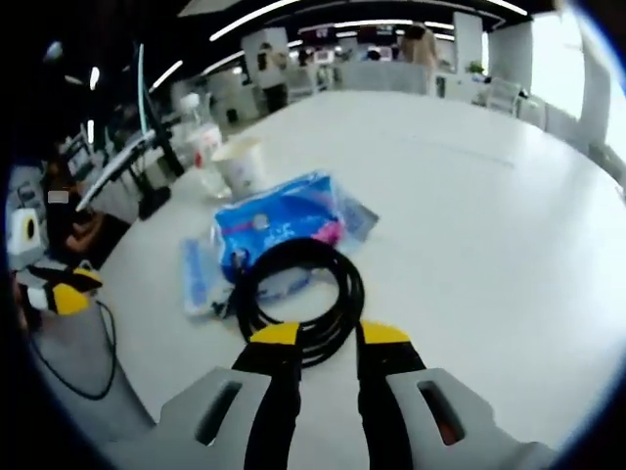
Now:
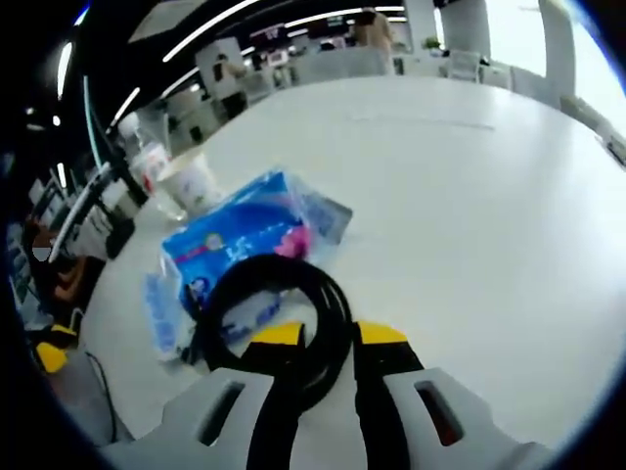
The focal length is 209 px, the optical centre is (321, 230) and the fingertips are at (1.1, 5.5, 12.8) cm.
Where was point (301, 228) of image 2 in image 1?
[336, 224]
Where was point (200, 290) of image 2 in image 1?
[242, 258]
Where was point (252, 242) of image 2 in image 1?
[294, 227]
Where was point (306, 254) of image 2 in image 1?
[337, 244]
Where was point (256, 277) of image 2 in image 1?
[294, 255]
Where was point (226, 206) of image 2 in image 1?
[273, 194]
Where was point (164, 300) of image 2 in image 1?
[202, 262]
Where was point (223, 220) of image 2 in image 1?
[271, 205]
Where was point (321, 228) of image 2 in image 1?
[350, 227]
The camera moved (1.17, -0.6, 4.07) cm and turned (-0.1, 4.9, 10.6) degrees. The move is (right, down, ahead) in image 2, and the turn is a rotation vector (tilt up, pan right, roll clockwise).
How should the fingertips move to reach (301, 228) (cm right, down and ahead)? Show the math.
In image 1: (336, 224)
Lens distortion: small
Without the rotation = (336, 224) rotated by (0.1, -4.9, -10.6) degrees = (317, 223)
Disparity in x = 317 − 301 = 16 px
Pixels from centre = 317 − 321 = -4 px
Depth = (focal length × move right − pixels from centre × move ahead) ÷ disparity = (209 × 1.17 − (-4) × 4.07) ÷ 16 = (244.53 − (-16.28)) ÷ 16 = 260.81 ÷ 16 = 16.3 cm
Right of the camera = (x − centre x) × depth ÷ focal length = (301 − 321) × 16.3 ÷ 209 = -1.6 cm
Down from the camera = (y − centre y) × depth ÷ focal length = (228 − 230) × 16.3 ÷ 209 = -0.2 cm
From the fingertips = (right, down, depth) − fingertips = (-1.6, -0.2, 16.3) − (1.1, 5.5, 12.8) = (-2.7, -5.7, 3.5) cm
Would closing now pinch that exact spot? no
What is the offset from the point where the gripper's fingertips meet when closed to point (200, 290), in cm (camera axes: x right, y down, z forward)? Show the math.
In image 1: (242, 258)
Lens distortion: too large to triangulate
Depth ≈ 14.2 cm
Right of the camera ≈ -9.8 cm
Down from the camera ≈ 4.8 cm
From the fingertips = (right, down, depth) − fingertips = (-9.8, 4.8, 14.2) − (1.1, 5.5, 12.8) = (-10.9, -0.7, 1.4) cm
Would closing now pinch that exact spot? no
